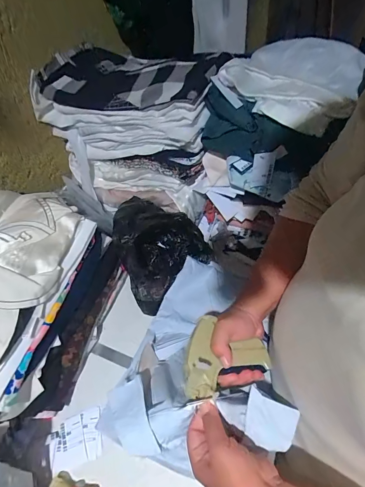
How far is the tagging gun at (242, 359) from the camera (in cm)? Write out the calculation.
Edge pixels: (208, 314), (208, 399)
Physical size ≈ 11.7 cm
Size in the image = 399 − 314 = 85 px
Focal length ≈ 300 px
Depth = focal length × physical size / size in the image = 300 × 11.7 / 85 = 41.3 cm
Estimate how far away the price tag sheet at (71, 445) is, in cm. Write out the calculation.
Edge pixels: (98, 407), (53, 475)
Physical size ≈ 13.5 cm
Size in the image = √((98 − 53)² + (475 − 407)²) = 82 px
Depth = focal length × physical size / size in the image = 300 × 13.5 / 82 = 49.4 cm
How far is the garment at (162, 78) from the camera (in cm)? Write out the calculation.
Edge pixels: (36, 77), (245, 56)
Physical size ≈ 42.6 cm
Size in the image = √((245 − 36)² + (77 − 56)²) = 210 px
Depth = focal length × physical size / size in the image = 300 × 42.6 / 210 = 60.9 cm
